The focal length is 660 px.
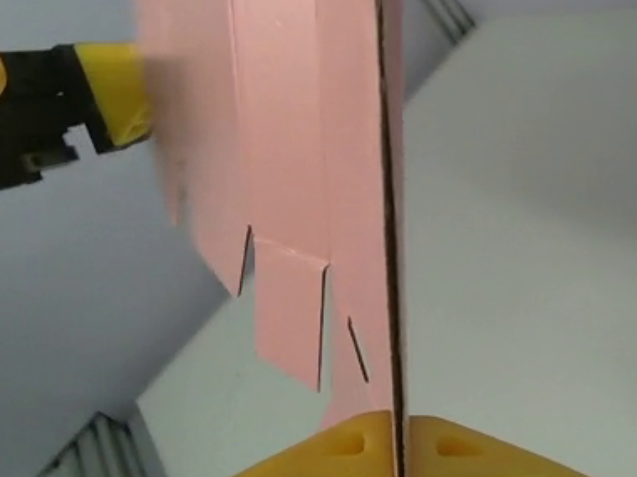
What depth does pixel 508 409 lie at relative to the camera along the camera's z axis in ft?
1.48

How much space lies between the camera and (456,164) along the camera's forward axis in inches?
27.60

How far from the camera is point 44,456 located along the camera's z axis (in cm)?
89.8

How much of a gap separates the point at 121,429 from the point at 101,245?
0.23 m

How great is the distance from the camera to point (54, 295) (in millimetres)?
827

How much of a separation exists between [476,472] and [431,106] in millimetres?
795

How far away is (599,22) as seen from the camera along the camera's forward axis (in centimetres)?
69.3

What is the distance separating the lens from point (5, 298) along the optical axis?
811 mm

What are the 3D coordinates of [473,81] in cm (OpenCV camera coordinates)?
(19.5, -19.9, 80.1)

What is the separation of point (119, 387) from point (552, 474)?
0.88m

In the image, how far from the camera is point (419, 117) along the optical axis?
837mm

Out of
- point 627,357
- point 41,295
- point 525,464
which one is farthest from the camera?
point 41,295

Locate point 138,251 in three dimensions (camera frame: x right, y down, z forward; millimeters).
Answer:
(-220, 15, 839)

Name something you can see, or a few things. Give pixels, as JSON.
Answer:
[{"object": "card", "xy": [272, 51]}]

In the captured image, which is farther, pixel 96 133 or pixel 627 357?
pixel 627 357

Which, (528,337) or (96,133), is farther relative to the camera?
(528,337)

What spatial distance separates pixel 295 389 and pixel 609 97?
409 millimetres

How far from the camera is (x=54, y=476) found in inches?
34.57
